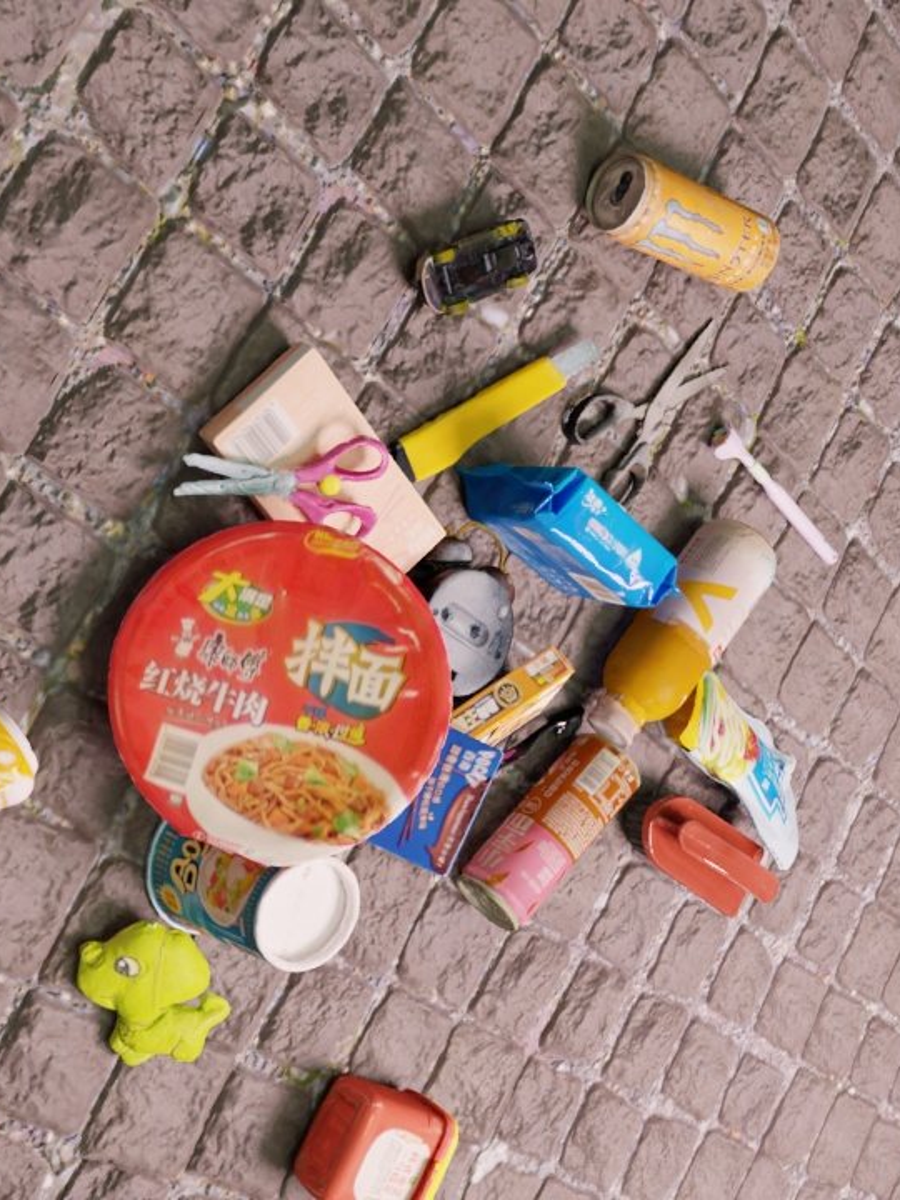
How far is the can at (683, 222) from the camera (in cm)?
106.6
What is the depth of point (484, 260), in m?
0.955
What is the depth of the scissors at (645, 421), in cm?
111.2
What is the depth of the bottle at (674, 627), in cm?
112.9
